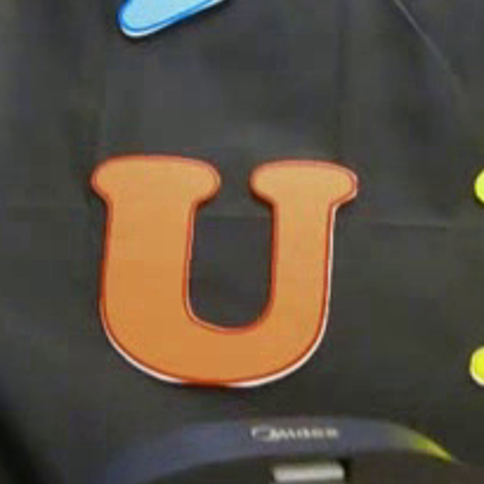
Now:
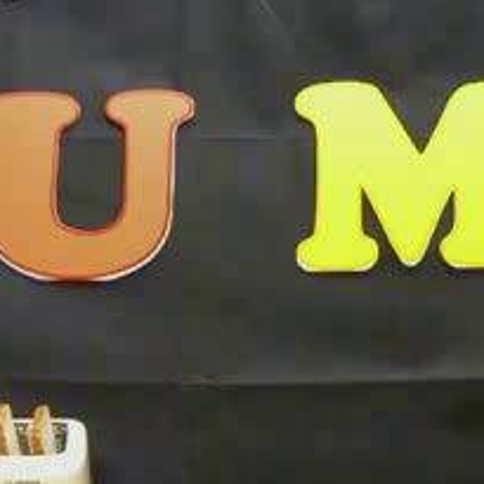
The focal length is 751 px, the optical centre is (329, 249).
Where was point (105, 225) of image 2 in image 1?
[247, 321]
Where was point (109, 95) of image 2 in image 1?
[256, 165]
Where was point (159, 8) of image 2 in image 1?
[315, 61]
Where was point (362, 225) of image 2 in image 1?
out of view
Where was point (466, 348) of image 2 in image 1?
out of view
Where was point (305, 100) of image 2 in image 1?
out of view
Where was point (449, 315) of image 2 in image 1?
out of view
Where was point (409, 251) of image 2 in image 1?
out of view
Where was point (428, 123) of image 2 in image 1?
out of view
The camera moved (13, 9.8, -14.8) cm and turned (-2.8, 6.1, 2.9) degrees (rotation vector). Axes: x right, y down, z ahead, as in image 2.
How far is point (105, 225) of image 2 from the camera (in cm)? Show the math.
In image 1: (247, 321)
Lens distortion: too large to triangulate
Depth ≈ 102.4 cm
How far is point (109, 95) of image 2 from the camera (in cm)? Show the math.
In image 1: (256, 165)
Lens distortion: too large to triangulate
Depth ≈ 104.1 cm
